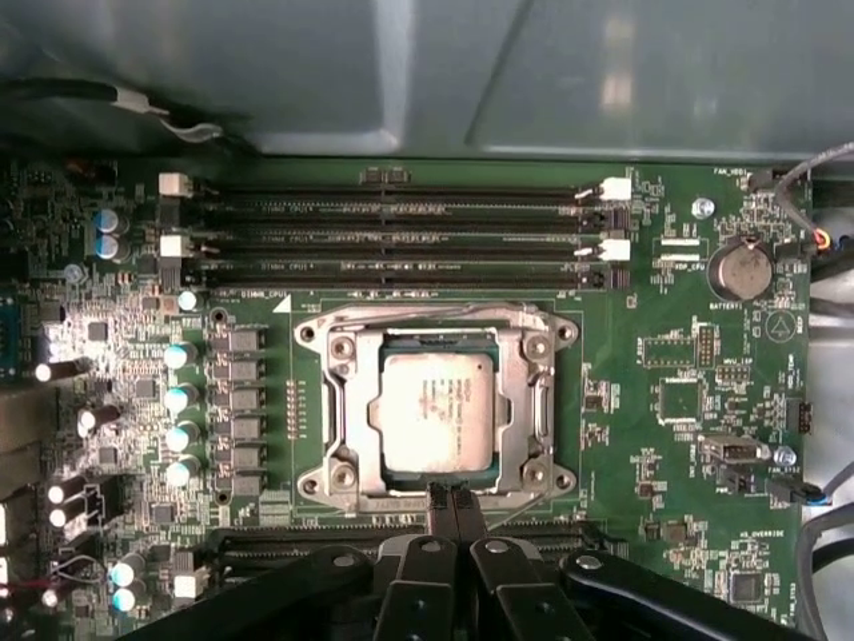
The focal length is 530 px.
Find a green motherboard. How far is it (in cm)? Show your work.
Pixel: (681, 402)
Edge pixels: (61, 399), (804, 392)
Size in pixels = √((804 - 61)² + (399 - 392)²) = 743 px
Real size ≈ 28.3 cm
Depth = focal length · real size / size in pixels = 530 · 28.3 / 743 = 20.2 cm
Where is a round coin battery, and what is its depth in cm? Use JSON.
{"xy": [741, 267], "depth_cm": 19.5}
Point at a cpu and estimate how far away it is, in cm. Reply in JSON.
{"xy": [437, 410], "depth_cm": 19.0}
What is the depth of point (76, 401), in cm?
19.2
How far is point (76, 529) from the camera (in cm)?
19.3
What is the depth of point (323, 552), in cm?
10.6
